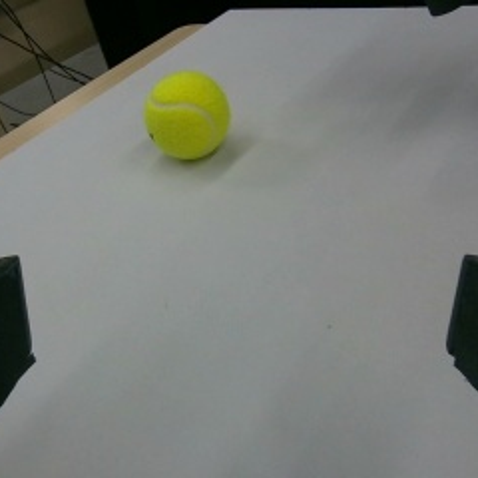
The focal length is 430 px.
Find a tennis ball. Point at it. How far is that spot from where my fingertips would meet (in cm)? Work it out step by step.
Where the fingertips would meet: pixel (240, 268), depth ≈ 11.4 cm
Tennis ball: pixel (186, 114), depth ≈ 31.4 cm
Forward = object depth - fingertip depth = 31.4 - 11.4 = 20.0 cm
Right of the fingertips ≈ -2.2 cm
Down from the fingertips ≈ -9.8 cm
Total distance = √(forward² + right² + down²) = √(20.0² + (-2.2)² + (-9.8)²) = 22.4 cm
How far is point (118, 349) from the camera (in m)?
0.231
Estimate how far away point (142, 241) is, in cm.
29.4
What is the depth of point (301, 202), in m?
0.296
